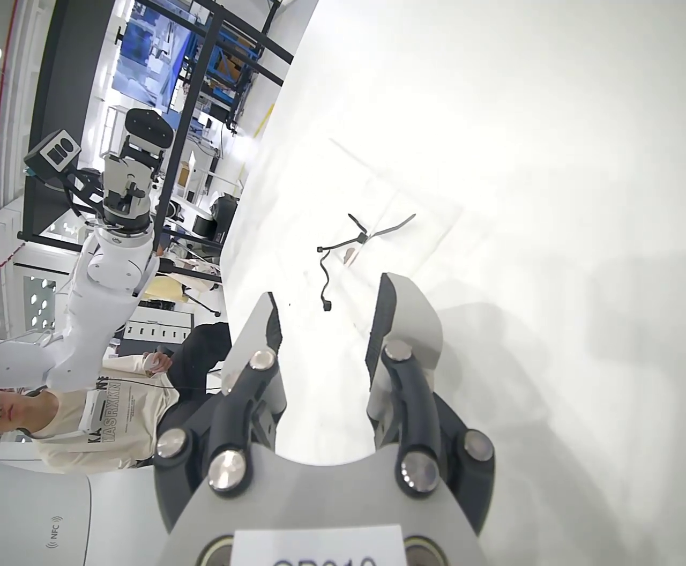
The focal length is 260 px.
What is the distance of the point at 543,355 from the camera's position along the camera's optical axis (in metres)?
0.097

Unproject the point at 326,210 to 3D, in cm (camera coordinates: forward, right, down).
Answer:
(24.9, -0.5, -8.0)

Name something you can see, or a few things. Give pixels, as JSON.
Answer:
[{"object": "zip ties", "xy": [386, 229]}]

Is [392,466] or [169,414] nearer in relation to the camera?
[392,466]

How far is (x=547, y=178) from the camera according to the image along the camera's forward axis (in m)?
0.104

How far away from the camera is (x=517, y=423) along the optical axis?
10.0cm

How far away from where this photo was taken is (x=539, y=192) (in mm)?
106

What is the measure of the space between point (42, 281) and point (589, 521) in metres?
5.682

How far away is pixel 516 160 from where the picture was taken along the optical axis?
0.115m

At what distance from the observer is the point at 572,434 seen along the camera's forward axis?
0.086m

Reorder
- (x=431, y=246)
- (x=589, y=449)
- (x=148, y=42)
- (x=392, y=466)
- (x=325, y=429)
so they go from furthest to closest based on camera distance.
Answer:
1. (x=148, y=42)
2. (x=325, y=429)
3. (x=431, y=246)
4. (x=589, y=449)
5. (x=392, y=466)

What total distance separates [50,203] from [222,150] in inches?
166.68

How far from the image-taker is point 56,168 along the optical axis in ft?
0.983

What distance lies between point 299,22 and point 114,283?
3480mm

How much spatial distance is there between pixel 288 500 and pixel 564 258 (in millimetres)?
124

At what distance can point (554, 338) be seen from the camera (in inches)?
3.74

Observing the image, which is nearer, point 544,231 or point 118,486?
point 544,231

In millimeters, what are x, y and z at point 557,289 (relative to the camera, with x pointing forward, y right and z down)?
(96, 91, -2)
